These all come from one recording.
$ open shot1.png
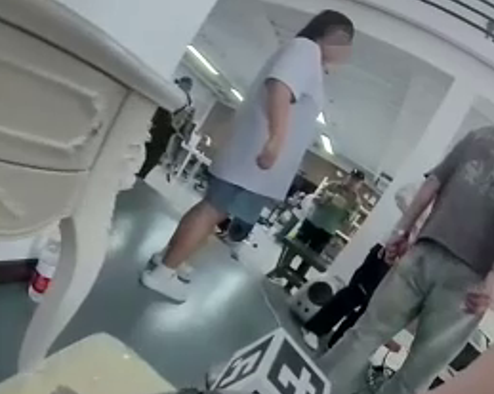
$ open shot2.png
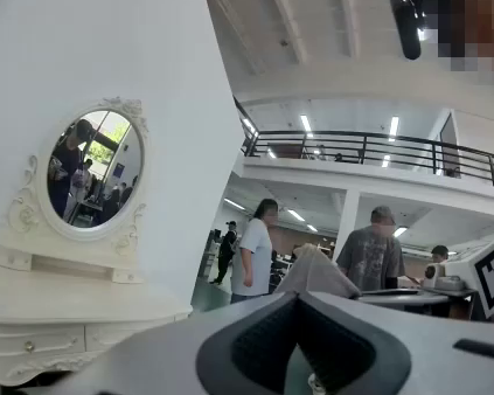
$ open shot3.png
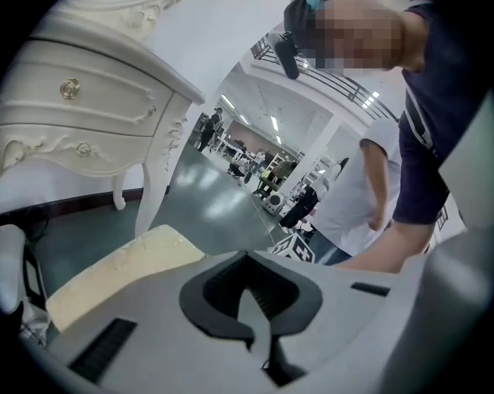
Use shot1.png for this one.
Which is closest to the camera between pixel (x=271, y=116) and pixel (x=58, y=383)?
Pixel (x=58, y=383).

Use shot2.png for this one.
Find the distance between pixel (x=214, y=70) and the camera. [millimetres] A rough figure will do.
Approximately 1228 mm.

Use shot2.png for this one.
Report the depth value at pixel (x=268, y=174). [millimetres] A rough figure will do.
Approximately 3621 mm.

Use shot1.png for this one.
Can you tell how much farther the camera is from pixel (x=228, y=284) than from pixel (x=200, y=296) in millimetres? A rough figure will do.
Approximately 410 mm.

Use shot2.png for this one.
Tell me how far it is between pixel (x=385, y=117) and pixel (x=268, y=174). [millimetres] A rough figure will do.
Approximately 3861 mm.

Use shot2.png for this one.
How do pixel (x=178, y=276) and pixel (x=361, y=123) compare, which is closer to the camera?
Pixel (x=178, y=276).

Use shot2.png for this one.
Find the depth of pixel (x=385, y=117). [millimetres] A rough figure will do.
Approximately 3800 mm.

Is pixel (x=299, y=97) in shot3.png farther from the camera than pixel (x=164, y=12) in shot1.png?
Yes.

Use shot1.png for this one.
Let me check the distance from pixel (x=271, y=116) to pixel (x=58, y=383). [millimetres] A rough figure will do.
Approximately 1088 mm.

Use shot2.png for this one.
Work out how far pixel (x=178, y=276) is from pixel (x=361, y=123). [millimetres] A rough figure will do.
Approximately 5768 mm.

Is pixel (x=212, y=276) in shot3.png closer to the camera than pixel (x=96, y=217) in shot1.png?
Yes.

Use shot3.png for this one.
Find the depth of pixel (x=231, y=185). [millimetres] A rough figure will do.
Approximately 2377 mm.

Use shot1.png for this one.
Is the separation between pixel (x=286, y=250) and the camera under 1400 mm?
No.

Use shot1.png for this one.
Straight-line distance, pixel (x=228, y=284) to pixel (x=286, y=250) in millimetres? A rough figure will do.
Approximately 1181 mm.

